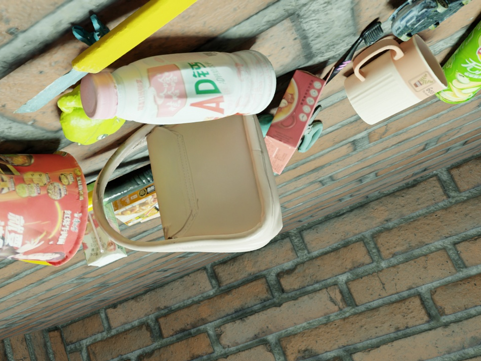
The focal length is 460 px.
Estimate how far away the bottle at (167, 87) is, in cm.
44.8
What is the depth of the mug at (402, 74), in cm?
63.0
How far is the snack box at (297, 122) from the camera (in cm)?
62.9
